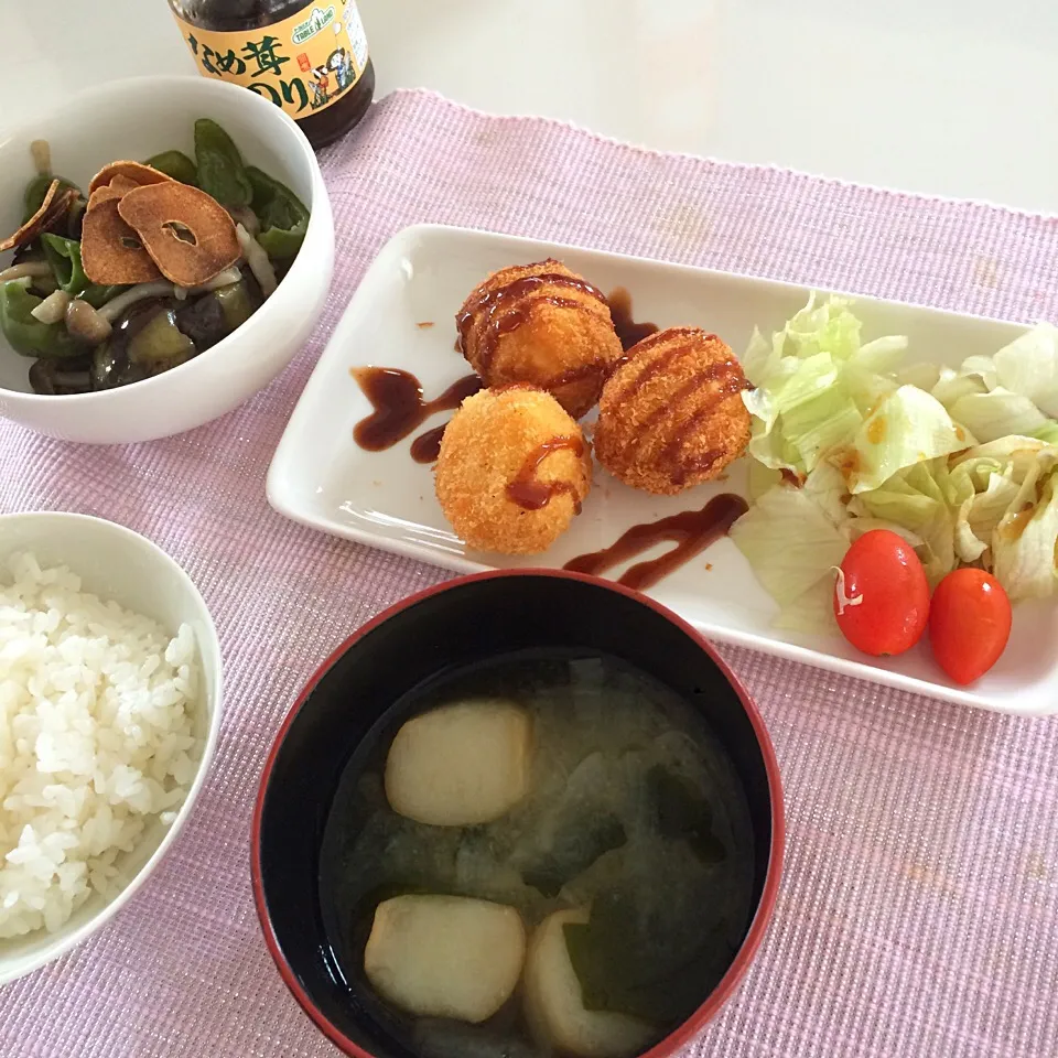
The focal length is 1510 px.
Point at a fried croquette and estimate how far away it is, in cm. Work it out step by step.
Location: (540, 333)
Edge pixels: (467, 298), (613, 366)
Size in pixels = sqrt((613 - 467)^2 + (366 - 298)^2) = 161 px
Actual size ≈ 4.5 cm
Depth = focal length * actual size / size in pixels = 1510 * 4.5 / 161 = 42.2 cm
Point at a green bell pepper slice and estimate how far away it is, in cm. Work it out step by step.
Location: (278, 215)
Edge pixels: (255, 165), (292, 256)
Size in pixels = sqrt((292 - 255)^2 + (256 - 165)^2) = 98 px
Actual size ≈ 2.9 cm
Depth = focal length * actual size / size in pixels = 1510 * 2.9 / 98 = 44.7 cm
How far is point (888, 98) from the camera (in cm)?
49.0
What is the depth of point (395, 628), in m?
0.344
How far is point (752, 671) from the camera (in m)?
0.386
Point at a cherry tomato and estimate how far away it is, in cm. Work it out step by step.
Location: (882, 594)
Edge pixels: (878, 529), (884, 654)
Size in pixels = sqrt((884 - 878)^2 + (654 - 529)^2) = 125 px
Actual size ≈ 3.1 cm
Depth = focal length * actual size / size in pixels = 1510 * 3.1 / 125 = 37.4 cm
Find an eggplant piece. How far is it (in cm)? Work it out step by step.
Location: (141, 345)
Edge pixels: (93, 380), (175, 322)
Size in pixels = sqrt((175 - 93)^2 + (380 - 322)^2) = 100 px
Actual size ≈ 2.8 cm
Depth = focal length * actual size / size in pixels = 1510 * 2.8 / 100 = 42.3 cm
